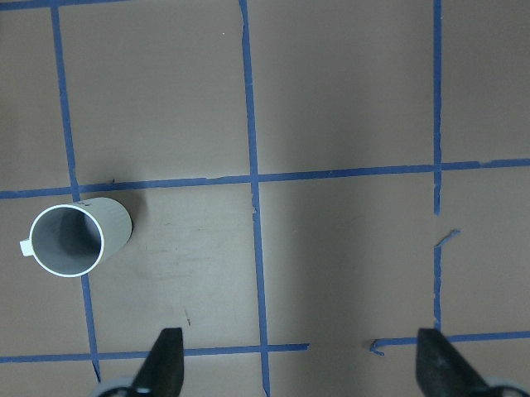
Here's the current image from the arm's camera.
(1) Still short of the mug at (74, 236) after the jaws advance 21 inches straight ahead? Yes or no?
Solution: No
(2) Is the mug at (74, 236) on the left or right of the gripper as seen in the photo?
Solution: Left
